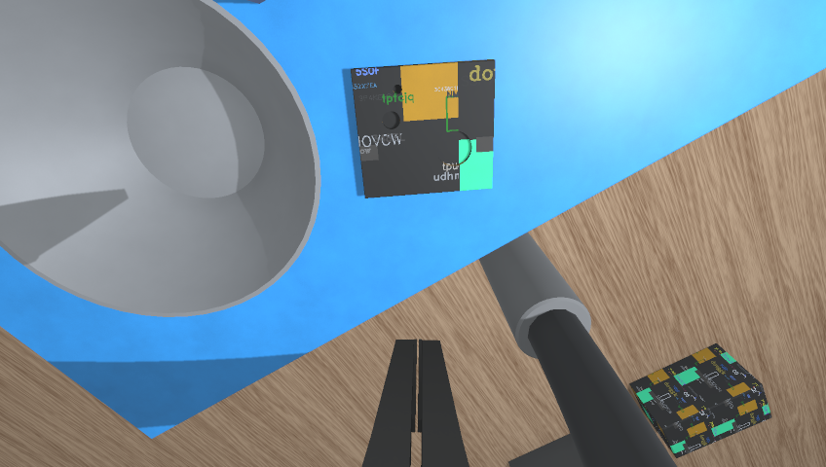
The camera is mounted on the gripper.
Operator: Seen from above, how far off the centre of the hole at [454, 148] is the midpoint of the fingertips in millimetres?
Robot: roughly 58 mm
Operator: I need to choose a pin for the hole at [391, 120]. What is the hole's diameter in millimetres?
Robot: roughly 16 mm
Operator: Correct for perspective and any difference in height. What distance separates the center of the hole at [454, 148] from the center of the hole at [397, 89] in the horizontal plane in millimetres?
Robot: roughly 75 mm
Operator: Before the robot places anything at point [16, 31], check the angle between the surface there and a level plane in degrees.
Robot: roughly 62 deg
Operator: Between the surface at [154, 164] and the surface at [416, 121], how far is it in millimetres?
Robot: roughly 246 mm
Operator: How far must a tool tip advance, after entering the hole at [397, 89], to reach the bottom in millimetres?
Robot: roughly 8 mm
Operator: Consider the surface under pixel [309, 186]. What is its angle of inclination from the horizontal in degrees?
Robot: roughly 64 deg
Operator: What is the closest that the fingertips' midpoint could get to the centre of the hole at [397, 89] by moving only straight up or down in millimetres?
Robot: roughly 53 mm
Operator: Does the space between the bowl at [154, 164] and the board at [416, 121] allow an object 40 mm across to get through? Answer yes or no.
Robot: yes
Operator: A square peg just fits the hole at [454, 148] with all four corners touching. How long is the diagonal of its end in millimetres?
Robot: roughly 34 mm
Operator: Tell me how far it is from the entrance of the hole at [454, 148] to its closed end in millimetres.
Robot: roughly 4 mm
